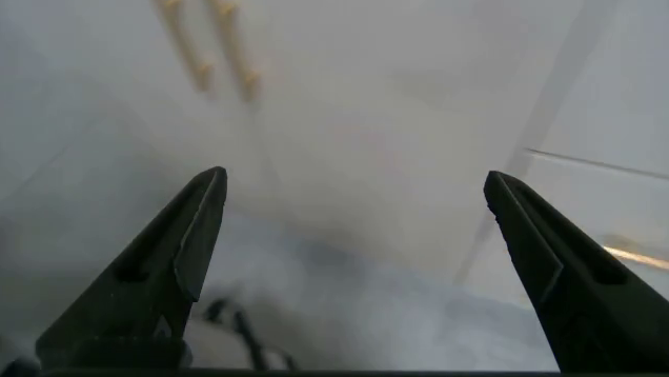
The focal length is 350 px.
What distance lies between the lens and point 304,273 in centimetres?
91.9

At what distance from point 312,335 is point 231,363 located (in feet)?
0.986

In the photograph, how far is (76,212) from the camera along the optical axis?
82.1cm

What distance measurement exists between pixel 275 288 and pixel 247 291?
0.246ft

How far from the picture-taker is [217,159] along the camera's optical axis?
0.743 m

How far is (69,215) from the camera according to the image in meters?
0.810

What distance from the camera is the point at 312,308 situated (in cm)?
87.6

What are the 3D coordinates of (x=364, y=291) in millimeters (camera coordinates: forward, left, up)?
(879, -76, -262)

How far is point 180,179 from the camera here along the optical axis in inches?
35.79

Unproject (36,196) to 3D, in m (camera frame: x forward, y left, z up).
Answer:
(0.735, 0.646, -0.017)

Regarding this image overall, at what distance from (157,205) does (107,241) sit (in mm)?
168

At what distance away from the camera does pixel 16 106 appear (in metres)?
0.665

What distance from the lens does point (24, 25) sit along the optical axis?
0.570 metres

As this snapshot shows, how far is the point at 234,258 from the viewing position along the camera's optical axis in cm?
96.1

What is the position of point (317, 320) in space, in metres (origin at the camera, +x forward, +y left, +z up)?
(0.863, 0.044, -0.332)

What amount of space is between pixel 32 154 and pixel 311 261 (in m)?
0.668

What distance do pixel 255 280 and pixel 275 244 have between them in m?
0.109

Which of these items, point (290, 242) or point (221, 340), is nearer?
point (221, 340)

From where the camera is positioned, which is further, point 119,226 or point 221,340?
point 119,226

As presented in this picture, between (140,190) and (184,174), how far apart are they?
205 millimetres
